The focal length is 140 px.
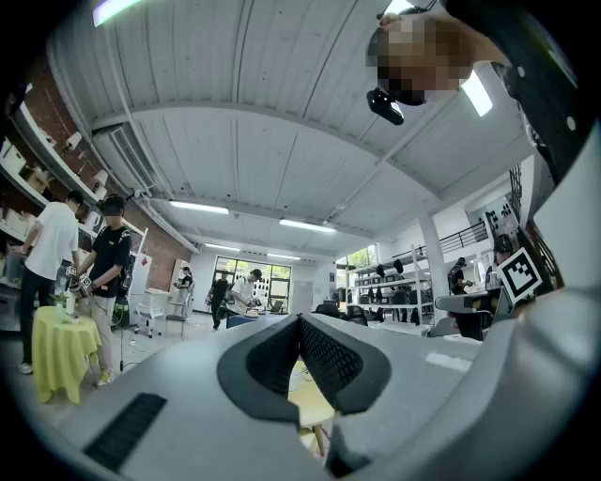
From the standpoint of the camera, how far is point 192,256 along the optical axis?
5.211 m

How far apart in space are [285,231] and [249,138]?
9.055ft

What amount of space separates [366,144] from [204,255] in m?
6.516

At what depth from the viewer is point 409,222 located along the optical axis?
2669mm

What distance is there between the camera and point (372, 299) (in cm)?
299.7

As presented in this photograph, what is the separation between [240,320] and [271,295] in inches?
164.59

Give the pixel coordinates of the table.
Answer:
(308,406)

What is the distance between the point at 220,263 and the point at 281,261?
104.20 inches

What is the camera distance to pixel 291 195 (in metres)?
2.618

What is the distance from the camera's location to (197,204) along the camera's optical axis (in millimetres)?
2289

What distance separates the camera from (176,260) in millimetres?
4169

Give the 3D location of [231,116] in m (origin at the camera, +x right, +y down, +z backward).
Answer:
(-0.739, -1.316, -1.119)

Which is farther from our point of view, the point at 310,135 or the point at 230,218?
the point at 230,218

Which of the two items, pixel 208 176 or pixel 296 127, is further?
pixel 208 176

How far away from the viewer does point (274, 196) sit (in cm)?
266.7

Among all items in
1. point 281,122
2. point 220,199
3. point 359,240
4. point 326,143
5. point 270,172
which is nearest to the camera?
point 281,122

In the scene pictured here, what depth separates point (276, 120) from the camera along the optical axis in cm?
120.0

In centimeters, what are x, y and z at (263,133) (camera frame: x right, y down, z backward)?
(-47.5, -134.3, -148.9)
